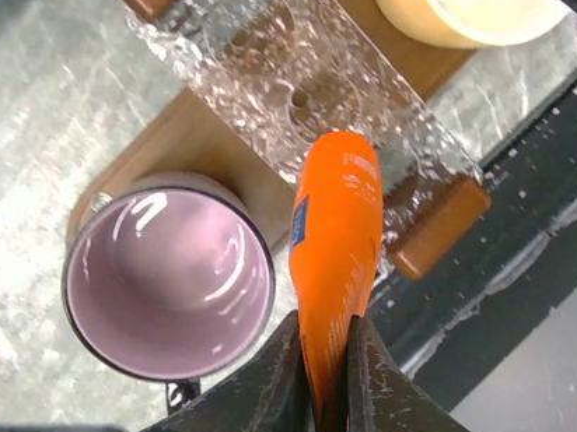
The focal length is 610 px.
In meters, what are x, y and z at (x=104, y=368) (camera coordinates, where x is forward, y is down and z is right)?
(0.388, 0.096, -0.114)

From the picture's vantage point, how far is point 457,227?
0.298 meters

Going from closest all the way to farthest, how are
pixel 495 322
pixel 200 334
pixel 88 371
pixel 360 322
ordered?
1. pixel 360 322
2. pixel 200 334
3. pixel 88 371
4. pixel 495 322

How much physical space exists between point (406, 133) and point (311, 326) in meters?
0.194

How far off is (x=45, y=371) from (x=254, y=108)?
0.220 m

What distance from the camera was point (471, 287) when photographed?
16.14 inches

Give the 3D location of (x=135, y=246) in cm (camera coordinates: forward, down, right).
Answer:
(33.2, 1.7, -8.0)

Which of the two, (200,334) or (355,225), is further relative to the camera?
(200,334)

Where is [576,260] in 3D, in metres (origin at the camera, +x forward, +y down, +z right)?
(0.417, 0.032, 0.209)

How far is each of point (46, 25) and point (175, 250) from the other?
0.138 metres

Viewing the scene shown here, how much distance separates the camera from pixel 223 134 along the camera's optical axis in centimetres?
34.5

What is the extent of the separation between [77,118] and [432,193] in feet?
0.662

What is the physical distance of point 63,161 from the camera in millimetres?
361

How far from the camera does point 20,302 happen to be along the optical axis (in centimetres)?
37.3

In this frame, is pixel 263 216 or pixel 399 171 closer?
pixel 399 171

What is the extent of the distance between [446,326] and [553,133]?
0.152 m

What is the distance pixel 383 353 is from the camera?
0.364 feet

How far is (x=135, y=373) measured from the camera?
0.270 m

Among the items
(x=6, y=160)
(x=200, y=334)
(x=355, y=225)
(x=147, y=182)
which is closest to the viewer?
(x=355, y=225)

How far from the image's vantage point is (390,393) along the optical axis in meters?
0.090

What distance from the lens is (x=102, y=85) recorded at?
35.6 cm

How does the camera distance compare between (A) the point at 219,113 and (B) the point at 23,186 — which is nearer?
(A) the point at 219,113

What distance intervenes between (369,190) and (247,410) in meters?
0.106
